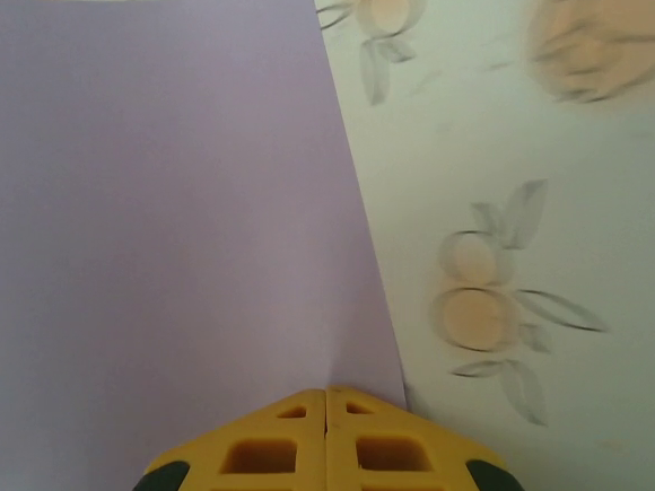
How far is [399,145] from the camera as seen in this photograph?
0.242 ft

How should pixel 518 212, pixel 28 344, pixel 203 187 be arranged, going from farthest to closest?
pixel 28 344
pixel 203 187
pixel 518 212

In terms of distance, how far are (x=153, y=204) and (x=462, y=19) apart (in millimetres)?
71

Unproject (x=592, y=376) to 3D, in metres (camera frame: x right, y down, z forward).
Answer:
(0.037, 0.018, 0.062)

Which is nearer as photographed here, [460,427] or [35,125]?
[460,427]

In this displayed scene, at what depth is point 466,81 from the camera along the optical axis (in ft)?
0.214

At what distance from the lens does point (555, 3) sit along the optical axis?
5.7cm

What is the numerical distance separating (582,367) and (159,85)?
0.093m

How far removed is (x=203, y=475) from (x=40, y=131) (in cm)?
9.0

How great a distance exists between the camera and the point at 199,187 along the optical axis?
0.093 meters

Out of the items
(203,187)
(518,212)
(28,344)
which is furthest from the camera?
(28,344)

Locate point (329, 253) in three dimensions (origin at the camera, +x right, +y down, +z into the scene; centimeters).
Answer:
(0.0, 0.1, 8.3)

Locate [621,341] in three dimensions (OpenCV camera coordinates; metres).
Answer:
(0.039, 0.013, 0.059)

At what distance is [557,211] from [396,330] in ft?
0.112

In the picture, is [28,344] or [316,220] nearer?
[316,220]

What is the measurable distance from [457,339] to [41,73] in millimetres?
108

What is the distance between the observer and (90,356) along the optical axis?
0.110 metres

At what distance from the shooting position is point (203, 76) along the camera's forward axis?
0.292 feet

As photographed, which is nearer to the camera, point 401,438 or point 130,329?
point 401,438

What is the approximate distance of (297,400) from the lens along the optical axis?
3.30 inches

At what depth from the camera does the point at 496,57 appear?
6.2 cm

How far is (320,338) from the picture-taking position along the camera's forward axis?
0.284 ft
